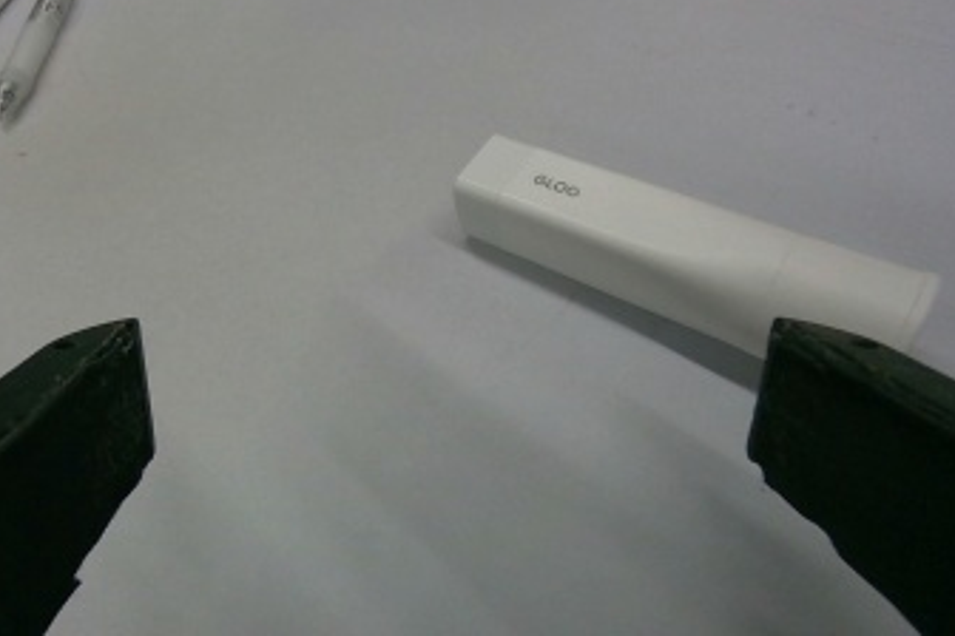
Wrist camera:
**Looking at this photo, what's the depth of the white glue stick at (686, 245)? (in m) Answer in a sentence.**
The range from the camera to the white glue stick at (686, 245) is 0.119 meters.

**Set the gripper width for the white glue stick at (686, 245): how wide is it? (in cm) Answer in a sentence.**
Measured across, the white glue stick at (686, 245) comes to 2.4 centimeters.

